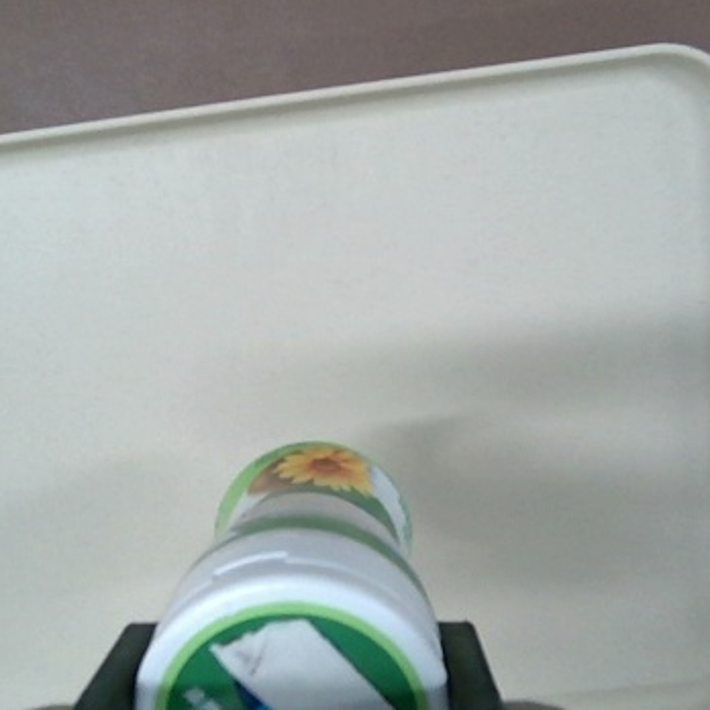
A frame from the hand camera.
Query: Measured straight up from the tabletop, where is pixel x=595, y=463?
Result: 0.0 inches.
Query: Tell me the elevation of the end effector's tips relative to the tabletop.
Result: 6.3 inches.
